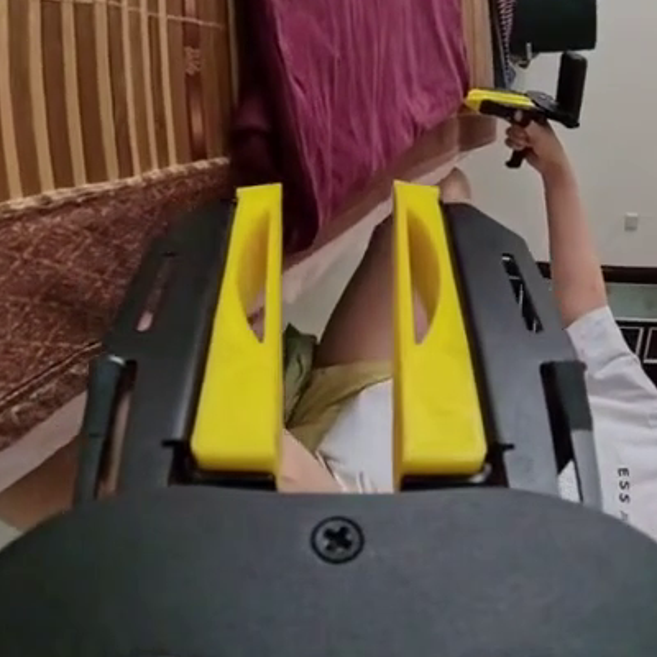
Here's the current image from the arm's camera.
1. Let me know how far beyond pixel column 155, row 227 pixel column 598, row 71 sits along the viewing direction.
2.996m
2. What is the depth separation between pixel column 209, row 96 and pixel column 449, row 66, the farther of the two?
0.471m
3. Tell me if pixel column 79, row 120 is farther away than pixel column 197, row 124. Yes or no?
no
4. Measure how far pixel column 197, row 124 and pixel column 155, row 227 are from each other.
0.074m
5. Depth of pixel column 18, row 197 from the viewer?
0.172m
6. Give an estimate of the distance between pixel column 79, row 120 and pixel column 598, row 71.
4.485m
